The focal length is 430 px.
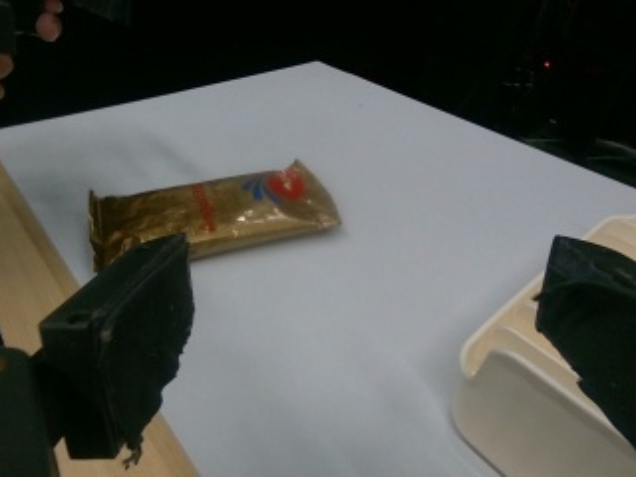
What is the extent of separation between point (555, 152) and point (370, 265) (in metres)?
1.82

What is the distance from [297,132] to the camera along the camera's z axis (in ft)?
1.73

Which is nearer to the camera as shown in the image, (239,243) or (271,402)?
(271,402)

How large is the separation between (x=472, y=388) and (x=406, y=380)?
6.5 centimetres

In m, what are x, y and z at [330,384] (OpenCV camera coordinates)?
(0.008, 0.087, 0.258)

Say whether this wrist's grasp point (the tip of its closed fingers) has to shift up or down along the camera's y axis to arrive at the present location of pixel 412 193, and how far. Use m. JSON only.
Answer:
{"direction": "up", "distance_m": 0.051}

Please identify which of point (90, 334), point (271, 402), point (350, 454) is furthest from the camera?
point (271, 402)

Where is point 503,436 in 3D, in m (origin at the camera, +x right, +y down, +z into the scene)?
(0.086, 0.092, 0.199)

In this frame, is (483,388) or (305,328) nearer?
(483,388)

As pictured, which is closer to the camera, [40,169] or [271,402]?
[271,402]

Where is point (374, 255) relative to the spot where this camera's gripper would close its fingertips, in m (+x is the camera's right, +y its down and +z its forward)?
(0.037, 0.007, 0.241)

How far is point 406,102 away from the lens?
2.033 ft

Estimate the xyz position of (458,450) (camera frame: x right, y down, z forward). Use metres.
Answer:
(0.075, 0.113, 0.230)

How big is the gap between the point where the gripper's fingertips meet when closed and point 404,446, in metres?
0.16

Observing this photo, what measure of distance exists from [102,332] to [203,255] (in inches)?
11.04

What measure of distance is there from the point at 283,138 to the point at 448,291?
0.925 ft

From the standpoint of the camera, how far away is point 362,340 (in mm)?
284

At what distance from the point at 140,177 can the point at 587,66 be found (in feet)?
6.52

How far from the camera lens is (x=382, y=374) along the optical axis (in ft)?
0.87

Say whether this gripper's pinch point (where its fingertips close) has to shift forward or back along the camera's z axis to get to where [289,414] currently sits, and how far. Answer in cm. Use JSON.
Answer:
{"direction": "forward", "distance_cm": 13.0}

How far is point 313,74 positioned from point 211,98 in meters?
0.18

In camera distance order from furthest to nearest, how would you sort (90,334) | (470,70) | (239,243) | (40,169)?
1. (470,70)
2. (40,169)
3. (239,243)
4. (90,334)

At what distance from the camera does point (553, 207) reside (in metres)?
0.42

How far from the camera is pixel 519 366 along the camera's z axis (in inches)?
6.69

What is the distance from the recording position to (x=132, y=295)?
0.07m

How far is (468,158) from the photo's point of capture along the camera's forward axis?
494 millimetres

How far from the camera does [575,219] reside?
407 millimetres
